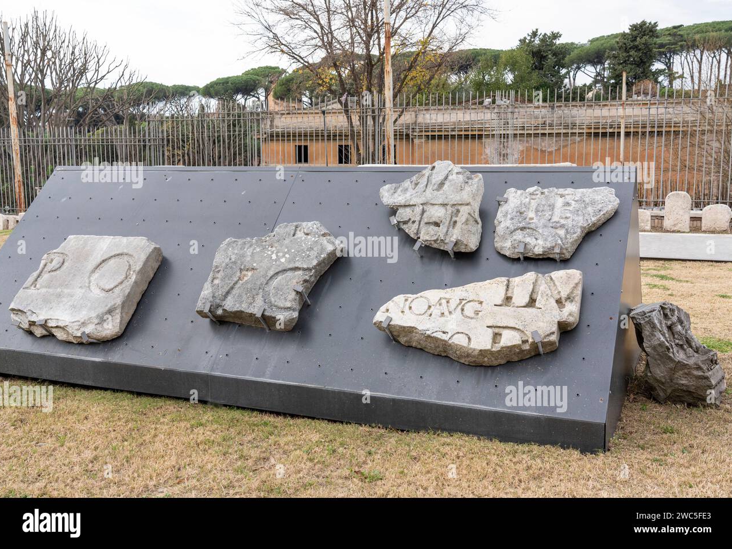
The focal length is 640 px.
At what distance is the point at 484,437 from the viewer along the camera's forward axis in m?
3.41

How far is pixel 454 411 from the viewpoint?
3464 mm

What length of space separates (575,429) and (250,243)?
2.42 metres

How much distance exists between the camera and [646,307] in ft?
13.2

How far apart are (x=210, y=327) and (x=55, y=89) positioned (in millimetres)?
21524

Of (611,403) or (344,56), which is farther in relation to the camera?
(344,56)

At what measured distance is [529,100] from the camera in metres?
28.4

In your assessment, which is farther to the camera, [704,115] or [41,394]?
[704,115]

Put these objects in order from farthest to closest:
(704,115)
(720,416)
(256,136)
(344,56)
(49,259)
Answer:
(344,56) > (256,136) > (704,115) > (49,259) > (720,416)

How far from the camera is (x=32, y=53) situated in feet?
70.8

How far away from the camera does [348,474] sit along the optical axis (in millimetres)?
3149

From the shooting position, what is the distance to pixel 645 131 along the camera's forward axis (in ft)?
54.7

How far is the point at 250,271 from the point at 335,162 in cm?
1400

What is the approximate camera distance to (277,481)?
3.10 meters

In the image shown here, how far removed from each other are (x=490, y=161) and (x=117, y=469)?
44.1 feet

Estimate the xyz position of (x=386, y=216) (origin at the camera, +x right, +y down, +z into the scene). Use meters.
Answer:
(0.14, -0.40, 4.44)

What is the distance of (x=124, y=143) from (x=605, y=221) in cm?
1374

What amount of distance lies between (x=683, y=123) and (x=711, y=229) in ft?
18.0

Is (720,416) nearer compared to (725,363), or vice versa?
(720,416)

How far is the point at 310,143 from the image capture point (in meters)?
19.1

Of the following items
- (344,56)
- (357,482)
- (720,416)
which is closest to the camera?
(357,482)

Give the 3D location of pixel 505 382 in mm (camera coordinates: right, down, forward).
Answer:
(755, 585, 3462)

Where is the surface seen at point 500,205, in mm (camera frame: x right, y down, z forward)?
(876, -446, 4155)
